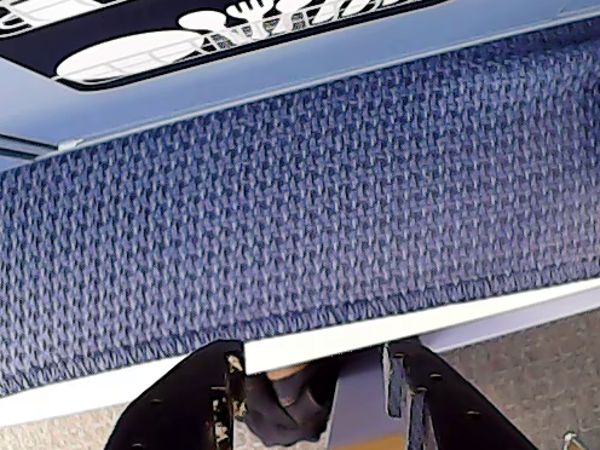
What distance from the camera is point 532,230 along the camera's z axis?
0.811 ft

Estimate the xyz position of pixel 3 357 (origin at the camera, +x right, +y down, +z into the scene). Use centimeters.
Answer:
(-9.7, 4.3, 25.6)

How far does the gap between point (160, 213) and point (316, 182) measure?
0.049 meters

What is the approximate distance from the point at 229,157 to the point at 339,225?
0.040 metres

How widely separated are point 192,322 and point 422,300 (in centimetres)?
7.3

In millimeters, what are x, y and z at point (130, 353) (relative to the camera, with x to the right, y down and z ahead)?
(-55, 42, 255)

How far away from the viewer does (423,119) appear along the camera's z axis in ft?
0.789

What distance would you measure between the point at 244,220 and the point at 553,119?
0.100 metres

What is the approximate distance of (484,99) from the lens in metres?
0.240

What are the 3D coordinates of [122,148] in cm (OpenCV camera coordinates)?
(-5.5, -2.4, 24.4)

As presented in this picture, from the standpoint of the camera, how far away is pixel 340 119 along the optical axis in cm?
24.1

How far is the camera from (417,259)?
249 mm

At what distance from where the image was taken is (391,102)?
240mm

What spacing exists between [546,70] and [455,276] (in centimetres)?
6.9

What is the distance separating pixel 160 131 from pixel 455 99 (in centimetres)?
9.1

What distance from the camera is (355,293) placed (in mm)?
251

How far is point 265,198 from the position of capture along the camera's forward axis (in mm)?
246

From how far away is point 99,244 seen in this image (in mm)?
249
